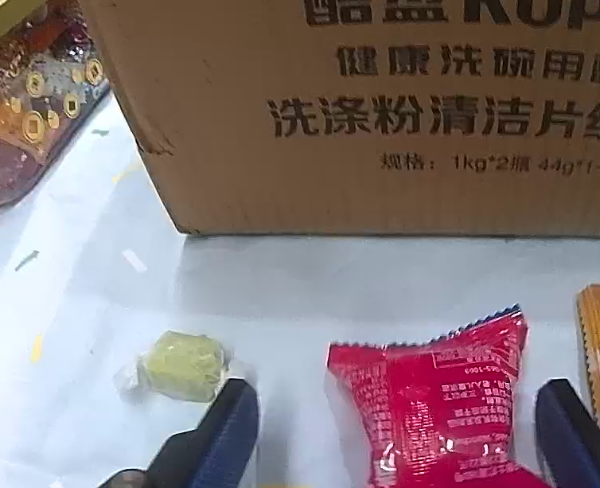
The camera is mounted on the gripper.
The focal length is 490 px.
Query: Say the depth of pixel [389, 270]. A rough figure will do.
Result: About 16 centimeters.
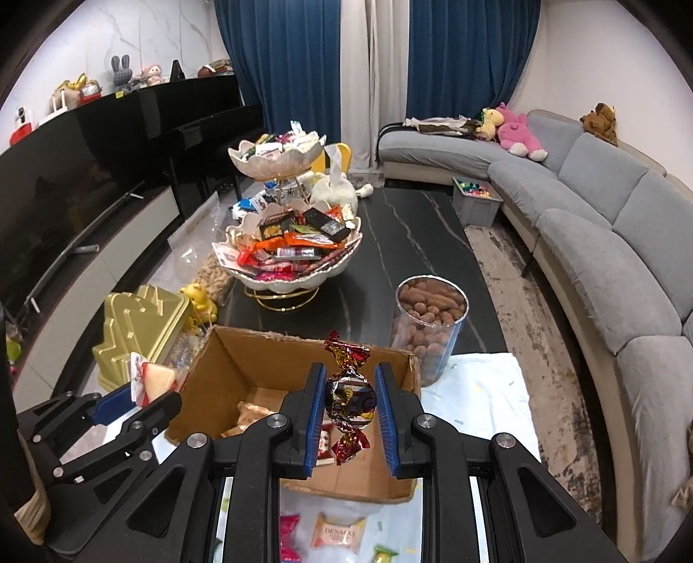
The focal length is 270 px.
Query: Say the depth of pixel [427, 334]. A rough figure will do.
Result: About 31 centimeters.
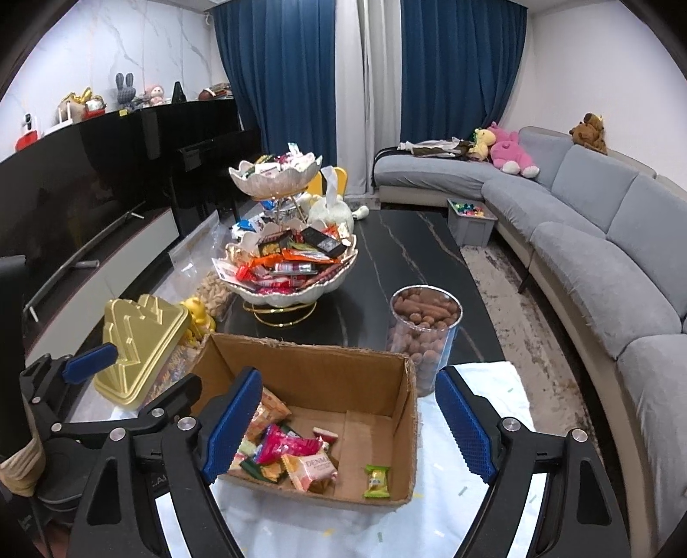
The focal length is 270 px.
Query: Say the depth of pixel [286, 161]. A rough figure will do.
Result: About 54 centimeters.
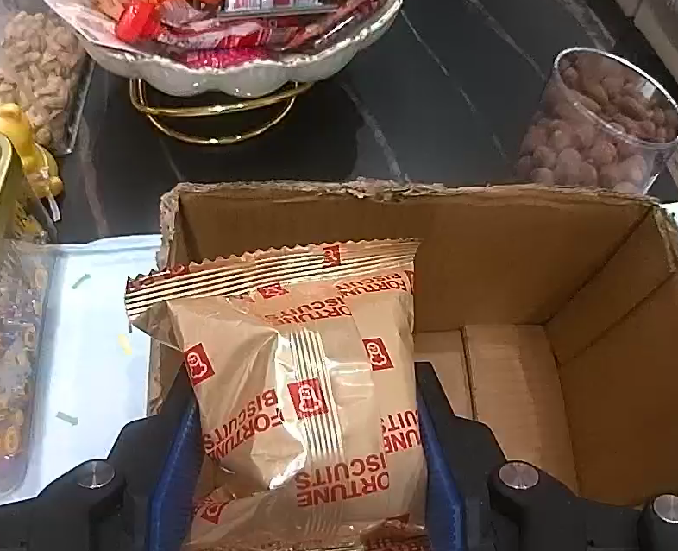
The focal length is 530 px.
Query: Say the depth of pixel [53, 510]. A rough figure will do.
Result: About 6 centimeters.
